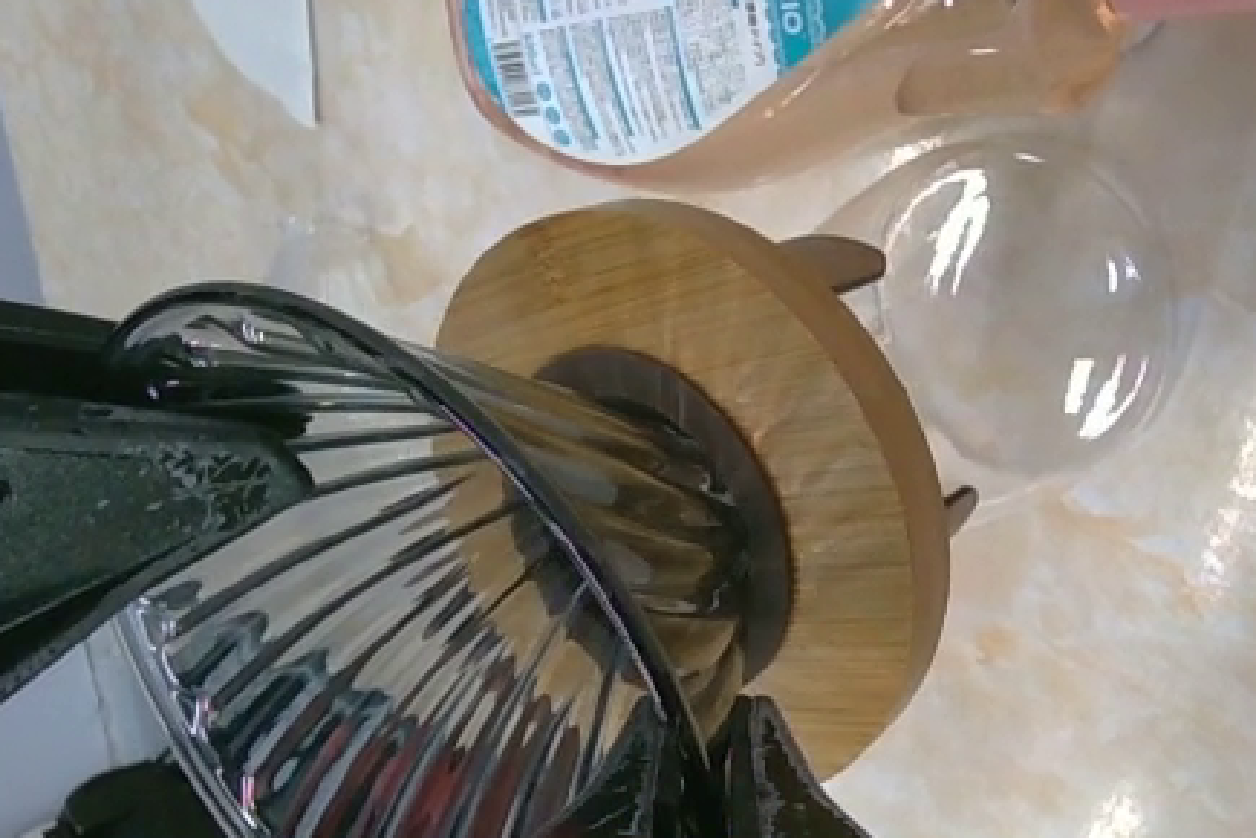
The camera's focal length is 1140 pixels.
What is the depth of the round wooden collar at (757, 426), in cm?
16.8
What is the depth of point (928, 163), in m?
0.282
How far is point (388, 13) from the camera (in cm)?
37.8
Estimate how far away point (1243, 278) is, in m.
0.248
